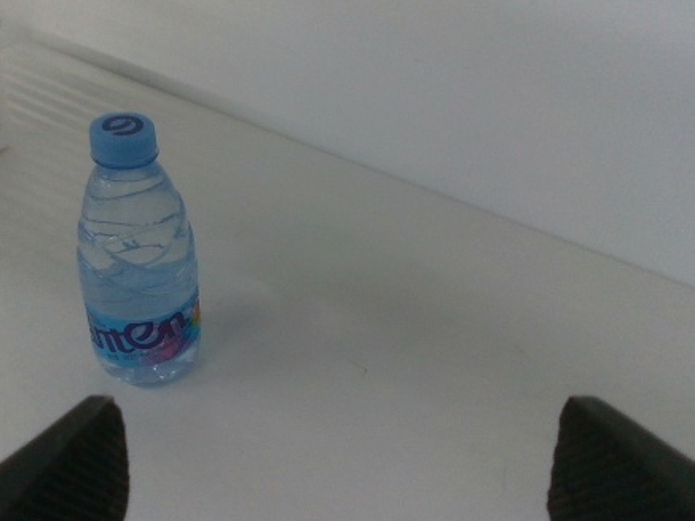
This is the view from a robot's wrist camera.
How far into the scene is pixel (555, 499), counting from the camera? Tell me briefly. Answer: Around 120 millimetres.
Along the viewing direction, how far away is pixel (694, 384)? Tell me briefly. Answer: 468 millimetres, roughly.
depth of the bottle at pixel (136, 252)
Tell me briefly. Answer: 370 millimetres from the camera.
How far is pixel (407, 223) from me, looking through this camera? Tell me briefly. Answer: The depth is 571 millimetres.
Estimate how far from the lens pixel (491, 344) is. Tell me briefly. Answer: The depth is 480 millimetres.
Which is the more faraway one, pixel (679, 368) or pixel (565, 507)? Tell me briefly. Answer: Pixel (679, 368) is further.
What distance separates pixel (679, 368) from the bottle at pixel (136, 252)? Tell me briefly. Answer: About 347 millimetres apart.
